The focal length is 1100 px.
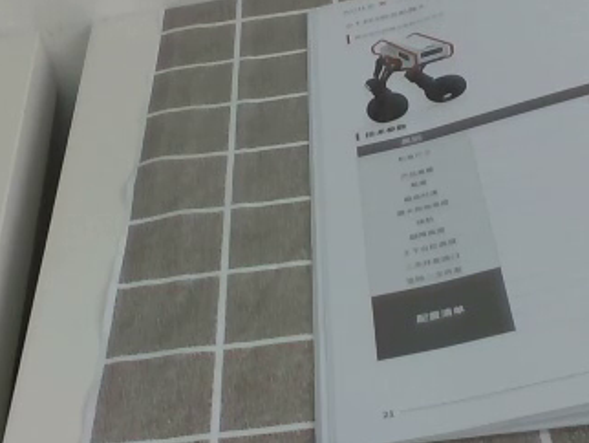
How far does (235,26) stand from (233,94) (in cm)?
6.2

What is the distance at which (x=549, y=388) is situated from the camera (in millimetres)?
333

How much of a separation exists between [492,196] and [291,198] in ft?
0.266

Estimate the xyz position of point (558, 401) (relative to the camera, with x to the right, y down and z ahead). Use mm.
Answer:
(79, 54, 329)

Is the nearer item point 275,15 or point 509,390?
point 509,390

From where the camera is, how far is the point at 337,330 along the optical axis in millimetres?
377

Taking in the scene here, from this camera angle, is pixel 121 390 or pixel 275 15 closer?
pixel 121 390

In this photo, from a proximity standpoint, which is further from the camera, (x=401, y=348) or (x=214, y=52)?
(x=214, y=52)

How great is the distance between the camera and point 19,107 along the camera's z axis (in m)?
0.553

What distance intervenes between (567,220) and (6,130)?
0.921 ft

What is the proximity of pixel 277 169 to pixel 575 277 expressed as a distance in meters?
0.144

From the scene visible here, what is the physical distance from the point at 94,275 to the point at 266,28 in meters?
0.183

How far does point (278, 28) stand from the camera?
55.5 cm

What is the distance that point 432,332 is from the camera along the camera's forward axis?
365 millimetres

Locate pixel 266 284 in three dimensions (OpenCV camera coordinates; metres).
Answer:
(-0.010, 0.023, 0.404)

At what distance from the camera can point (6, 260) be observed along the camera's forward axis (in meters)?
0.459

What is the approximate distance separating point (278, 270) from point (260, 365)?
5.0cm

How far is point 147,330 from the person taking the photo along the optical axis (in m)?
0.397

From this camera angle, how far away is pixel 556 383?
33.4 centimetres

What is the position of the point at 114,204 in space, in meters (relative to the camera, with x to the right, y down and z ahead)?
(-0.077, -0.007, 0.469)

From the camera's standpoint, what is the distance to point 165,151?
1.616 feet
